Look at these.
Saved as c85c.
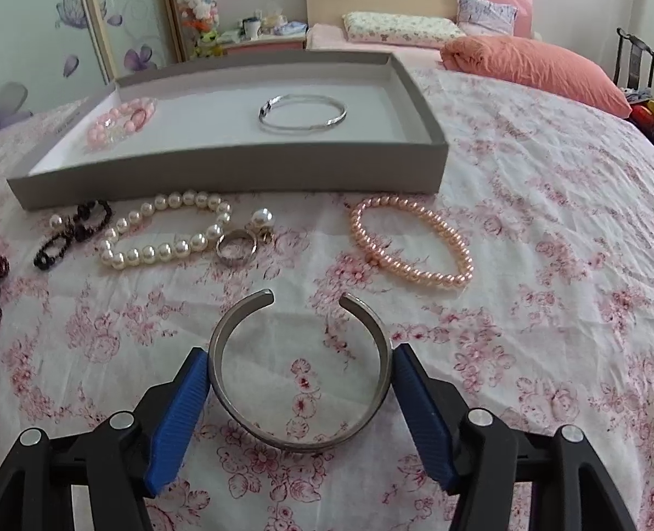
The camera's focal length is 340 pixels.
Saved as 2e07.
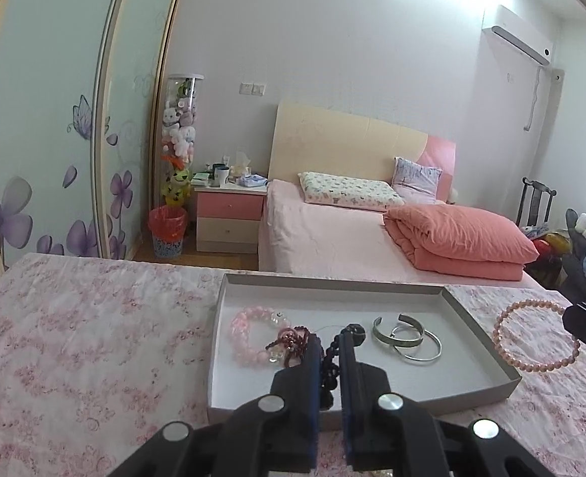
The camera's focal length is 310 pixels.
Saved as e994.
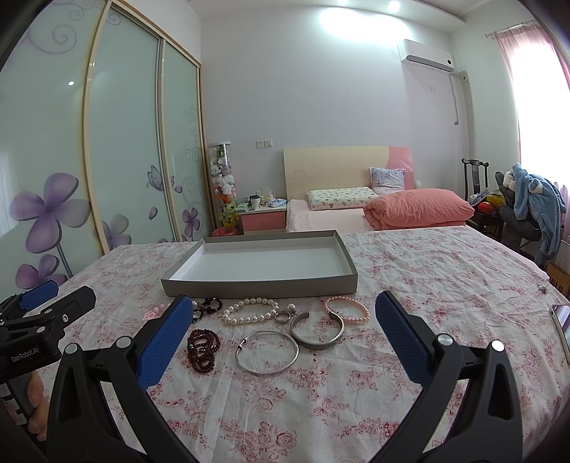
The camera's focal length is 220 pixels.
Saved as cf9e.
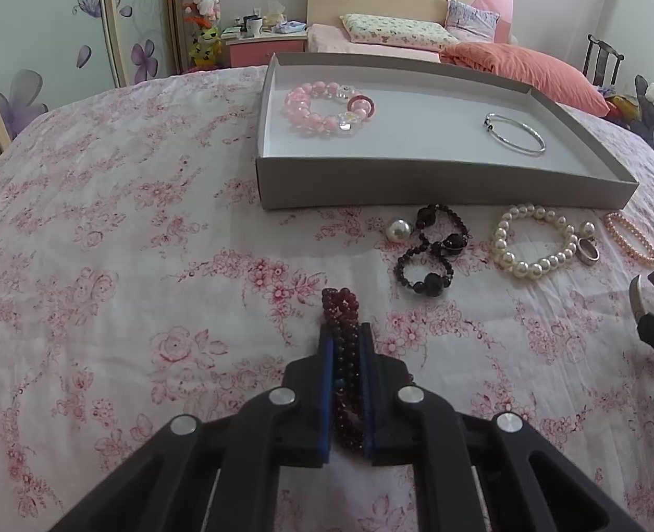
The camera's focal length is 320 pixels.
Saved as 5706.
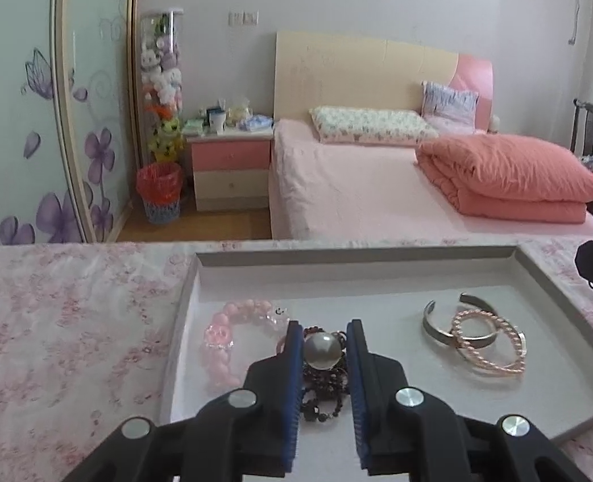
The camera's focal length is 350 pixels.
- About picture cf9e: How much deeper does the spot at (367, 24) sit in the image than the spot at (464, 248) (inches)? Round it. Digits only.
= 48
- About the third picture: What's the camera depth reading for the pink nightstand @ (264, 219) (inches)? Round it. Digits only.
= 85
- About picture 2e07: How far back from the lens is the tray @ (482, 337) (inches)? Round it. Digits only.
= 13
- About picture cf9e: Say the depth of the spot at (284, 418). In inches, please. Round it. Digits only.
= 3
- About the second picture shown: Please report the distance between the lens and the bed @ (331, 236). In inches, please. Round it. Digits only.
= 57
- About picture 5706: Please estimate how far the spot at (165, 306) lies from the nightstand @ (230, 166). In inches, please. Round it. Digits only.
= 66
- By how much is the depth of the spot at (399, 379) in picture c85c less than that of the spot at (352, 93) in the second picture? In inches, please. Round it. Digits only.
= 78
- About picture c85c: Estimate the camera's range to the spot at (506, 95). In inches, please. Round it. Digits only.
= 13
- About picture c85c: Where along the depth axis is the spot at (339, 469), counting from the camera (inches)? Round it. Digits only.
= 4
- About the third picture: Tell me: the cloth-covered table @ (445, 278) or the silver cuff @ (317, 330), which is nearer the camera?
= silver cuff
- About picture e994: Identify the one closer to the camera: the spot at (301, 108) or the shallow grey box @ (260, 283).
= shallow grey box @ (260, 283)
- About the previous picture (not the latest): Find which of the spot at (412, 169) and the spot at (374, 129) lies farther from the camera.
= spot at (374, 129)
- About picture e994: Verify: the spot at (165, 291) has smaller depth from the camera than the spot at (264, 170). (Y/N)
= Y
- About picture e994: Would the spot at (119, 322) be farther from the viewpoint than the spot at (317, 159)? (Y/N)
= N
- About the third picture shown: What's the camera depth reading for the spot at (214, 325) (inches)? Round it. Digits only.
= 11
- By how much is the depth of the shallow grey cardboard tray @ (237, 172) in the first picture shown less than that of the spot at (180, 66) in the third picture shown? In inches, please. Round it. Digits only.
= 53
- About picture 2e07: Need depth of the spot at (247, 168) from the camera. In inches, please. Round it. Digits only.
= 83
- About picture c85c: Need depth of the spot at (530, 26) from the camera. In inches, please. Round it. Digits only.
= 60
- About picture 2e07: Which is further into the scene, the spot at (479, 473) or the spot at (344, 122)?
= spot at (344, 122)
